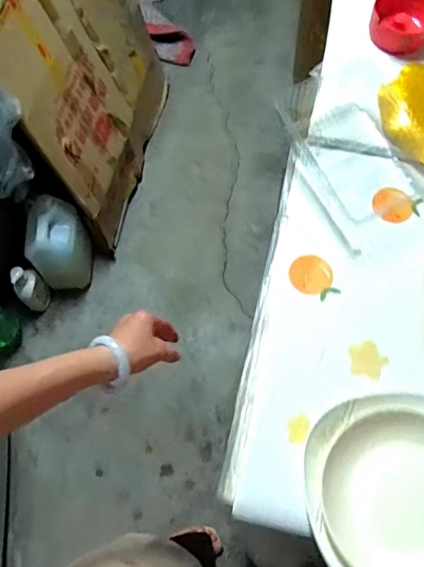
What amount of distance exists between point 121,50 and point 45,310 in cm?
75.7

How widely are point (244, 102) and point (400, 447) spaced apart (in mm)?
1400

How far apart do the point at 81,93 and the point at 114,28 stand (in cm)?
26.0

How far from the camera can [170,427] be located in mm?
1265

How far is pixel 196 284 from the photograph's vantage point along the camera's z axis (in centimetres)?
143.0

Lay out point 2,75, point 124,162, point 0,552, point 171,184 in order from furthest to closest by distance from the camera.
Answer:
point 171,184 → point 124,162 → point 0,552 → point 2,75

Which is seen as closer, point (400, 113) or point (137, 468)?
point (400, 113)

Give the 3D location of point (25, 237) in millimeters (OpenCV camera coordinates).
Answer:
(-466, -115, 1252)

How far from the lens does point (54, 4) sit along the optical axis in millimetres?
1151

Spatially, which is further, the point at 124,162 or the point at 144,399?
the point at 124,162

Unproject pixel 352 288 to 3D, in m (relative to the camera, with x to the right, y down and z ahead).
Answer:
(0.179, 0.007, 0.624)

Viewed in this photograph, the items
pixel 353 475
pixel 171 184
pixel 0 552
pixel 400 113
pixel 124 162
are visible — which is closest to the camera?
pixel 353 475

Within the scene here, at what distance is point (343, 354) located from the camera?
59.1 centimetres

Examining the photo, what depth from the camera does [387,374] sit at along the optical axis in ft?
1.896

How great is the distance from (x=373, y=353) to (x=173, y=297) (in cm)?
87.6

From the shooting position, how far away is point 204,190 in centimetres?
153.8

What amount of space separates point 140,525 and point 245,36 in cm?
163.1

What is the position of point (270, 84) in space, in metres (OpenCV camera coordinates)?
(0.198, -0.675, 1.695)

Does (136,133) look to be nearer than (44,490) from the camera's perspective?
No

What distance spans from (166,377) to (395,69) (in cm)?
87.3

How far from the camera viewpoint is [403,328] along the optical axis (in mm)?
603

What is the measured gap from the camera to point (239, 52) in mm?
1768

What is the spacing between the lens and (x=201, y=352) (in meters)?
1.362
